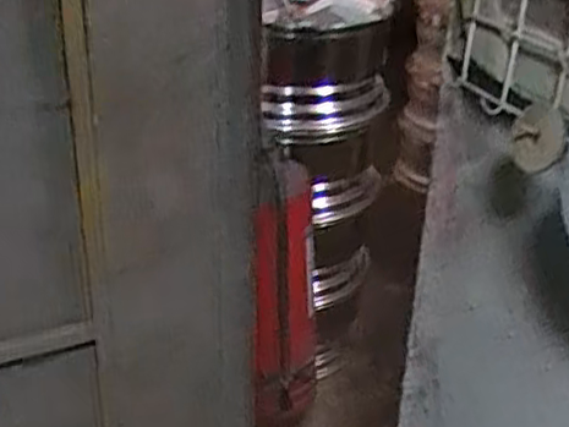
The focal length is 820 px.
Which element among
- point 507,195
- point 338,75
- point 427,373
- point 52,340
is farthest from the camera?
point 338,75

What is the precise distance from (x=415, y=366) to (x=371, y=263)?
1.11m

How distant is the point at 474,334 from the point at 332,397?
124.2 cm

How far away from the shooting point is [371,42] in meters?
1.85

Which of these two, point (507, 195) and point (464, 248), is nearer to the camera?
point (507, 195)

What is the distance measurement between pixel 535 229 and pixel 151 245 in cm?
85.5

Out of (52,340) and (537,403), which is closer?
(537,403)

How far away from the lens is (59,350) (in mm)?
1297

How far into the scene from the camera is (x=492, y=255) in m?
0.73

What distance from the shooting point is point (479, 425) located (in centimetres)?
78.6

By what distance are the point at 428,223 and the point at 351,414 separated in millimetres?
1224

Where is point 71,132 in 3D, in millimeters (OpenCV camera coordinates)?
(-313, -119, 1235)

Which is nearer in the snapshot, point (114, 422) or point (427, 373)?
point (427, 373)

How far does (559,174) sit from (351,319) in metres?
1.52

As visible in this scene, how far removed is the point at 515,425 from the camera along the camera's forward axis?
73.2 cm

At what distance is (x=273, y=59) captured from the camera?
1770mm

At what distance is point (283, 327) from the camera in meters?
1.50

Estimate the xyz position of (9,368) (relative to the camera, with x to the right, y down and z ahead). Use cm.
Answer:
(-41.8, 23.7, 127.8)

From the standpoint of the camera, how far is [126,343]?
4.583 feet

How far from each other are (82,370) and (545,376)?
86.8cm

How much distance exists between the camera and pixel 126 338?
1396 mm

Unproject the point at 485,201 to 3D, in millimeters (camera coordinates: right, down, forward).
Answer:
(181, -11, 728)

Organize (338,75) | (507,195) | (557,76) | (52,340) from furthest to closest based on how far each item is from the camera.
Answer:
(338,75) → (52,340) → (507,195) → (557,76)
